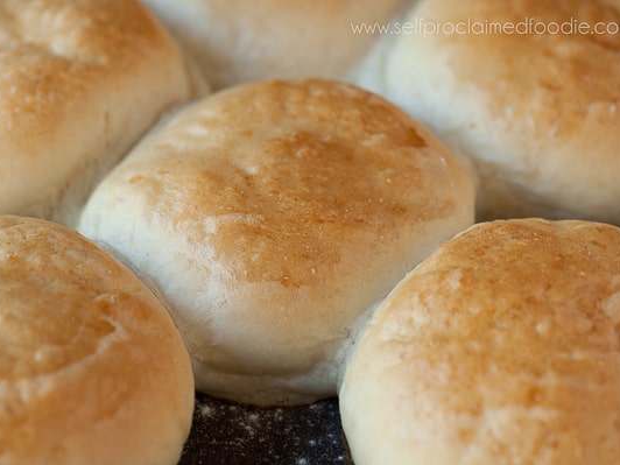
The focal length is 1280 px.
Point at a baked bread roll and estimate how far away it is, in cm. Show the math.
Position in the image: (279, 226)
Endpoints: (149, 282), (446, 153)
Size in the image = √((446 - 149)² + (282 - 153)²) = 324 px
Physical size ≈ 7.3 cm
Distance = focal length · physical size / size in the image = 1280 · 7.3 / 324 = 28.8 cm
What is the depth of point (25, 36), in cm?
32.9
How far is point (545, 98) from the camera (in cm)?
31.9
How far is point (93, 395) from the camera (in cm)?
24.9
